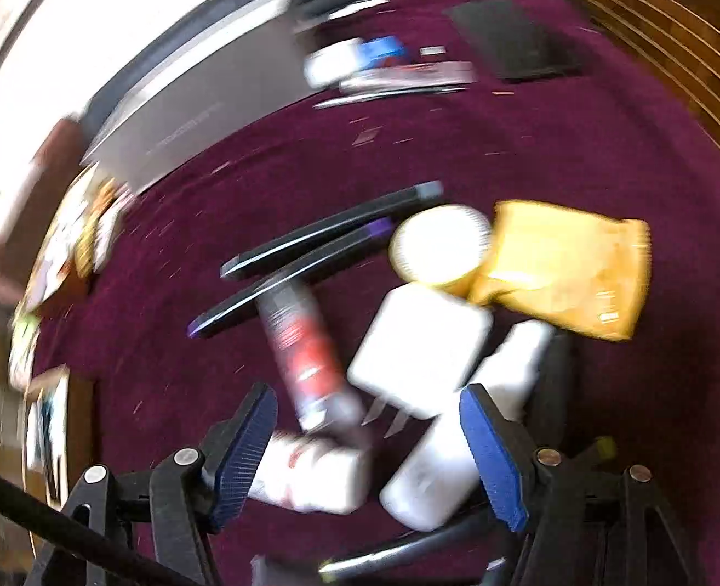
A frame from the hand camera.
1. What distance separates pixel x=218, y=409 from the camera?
19.7 cm
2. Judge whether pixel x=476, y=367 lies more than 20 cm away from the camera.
no
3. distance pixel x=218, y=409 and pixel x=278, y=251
11.0 cm
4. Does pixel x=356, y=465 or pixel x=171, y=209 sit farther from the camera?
pixel x=171, y=209
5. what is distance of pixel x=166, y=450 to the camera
20.1 cm
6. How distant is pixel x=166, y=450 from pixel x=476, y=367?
22.0 cm
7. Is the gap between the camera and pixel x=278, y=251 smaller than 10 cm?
no
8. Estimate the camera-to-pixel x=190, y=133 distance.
30.3 cm
